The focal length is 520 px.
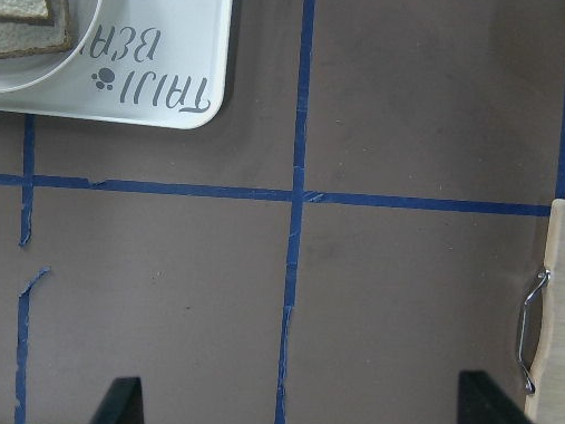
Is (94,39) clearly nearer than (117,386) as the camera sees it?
No

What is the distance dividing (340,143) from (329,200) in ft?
0.17

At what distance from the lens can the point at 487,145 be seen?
1.537ft

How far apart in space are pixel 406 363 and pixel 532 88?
27.0 cm

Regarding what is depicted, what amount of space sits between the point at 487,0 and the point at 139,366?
0.45 m

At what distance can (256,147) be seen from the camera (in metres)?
0.46

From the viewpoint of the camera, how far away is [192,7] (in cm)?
44.6

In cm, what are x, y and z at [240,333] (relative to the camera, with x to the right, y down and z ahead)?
(-3.9, 11.1, 47.8)

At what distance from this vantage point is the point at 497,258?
0.48 metres

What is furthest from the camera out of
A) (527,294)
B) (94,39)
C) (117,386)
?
(527,294)

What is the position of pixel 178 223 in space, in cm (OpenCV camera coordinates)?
(-9.4, 1.1, 46.5)

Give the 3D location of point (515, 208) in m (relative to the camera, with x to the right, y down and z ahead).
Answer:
(0.208, -0.004, 0.475)

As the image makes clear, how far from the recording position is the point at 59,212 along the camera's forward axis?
45.8 centimetres

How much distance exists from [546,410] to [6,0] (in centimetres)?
58.0

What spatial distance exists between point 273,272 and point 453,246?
6.44 inches

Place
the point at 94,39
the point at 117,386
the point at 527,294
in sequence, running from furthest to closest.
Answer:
1. the point at 527,294
2. the point at 94,39
3. the point at 117,386

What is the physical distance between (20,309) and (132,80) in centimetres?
23.1

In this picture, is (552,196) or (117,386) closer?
(117,386)

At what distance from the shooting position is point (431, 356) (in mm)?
486

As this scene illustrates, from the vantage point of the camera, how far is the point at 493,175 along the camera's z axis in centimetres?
47.1

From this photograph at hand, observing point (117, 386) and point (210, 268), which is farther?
point (210, 268)

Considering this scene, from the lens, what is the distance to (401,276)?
478mm

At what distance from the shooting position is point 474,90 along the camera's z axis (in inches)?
18.24
